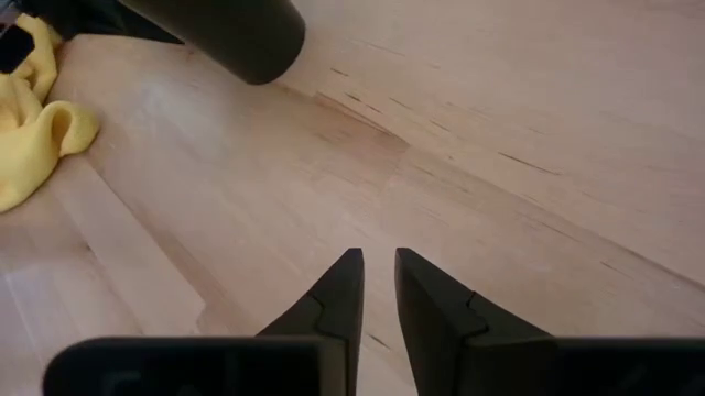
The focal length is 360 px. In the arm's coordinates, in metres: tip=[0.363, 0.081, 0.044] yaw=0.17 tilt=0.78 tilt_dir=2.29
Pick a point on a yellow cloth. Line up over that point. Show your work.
Yellow cloth: at (50, 132)
Going straight down, the gripper lands at: (435, 275)
Error right in the picture ≈ -0.327 m
Error up in the picture ≈ 0.133 m
Picture right, in the arm's axes = (cos(yaw), sin(yaw)) = (cos(0.17), sin(0.17)) = (0.986, 0.169)
Picture up, in the arm's axes = (-sin(yaw), cos(yaw)) = (-0.169, 0.986)
Move = error right · picture right + error up · picture up = -0.327 · (0.986, 0.169) + 0.133 · (-0.169, 0.986) = (-0.345, 0.076) m
Goal = tip + move = (0.363, 0.081) + (-0.345, 0.076) = (0.018, 0.157) m
Length of the move = √((-0.345)² + 0.076²) = 0.353 m
Already lined up (within 0.02 m)? 0.353 ≥ 0.02, so no
